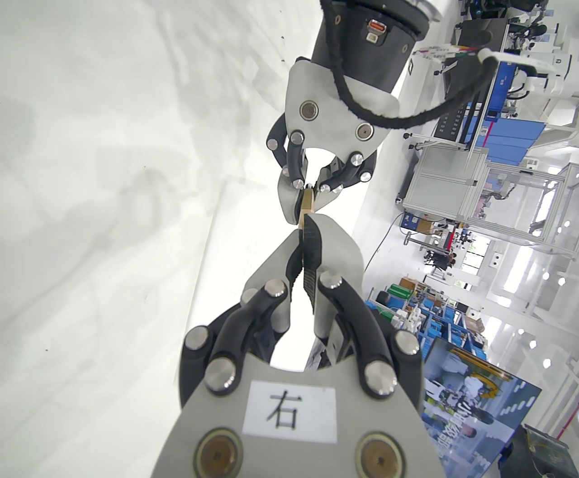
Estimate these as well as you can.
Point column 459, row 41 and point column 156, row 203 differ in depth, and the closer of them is point column 156, row 203.
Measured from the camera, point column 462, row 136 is 2375 mm away.
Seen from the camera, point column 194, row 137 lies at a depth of 212 mm.
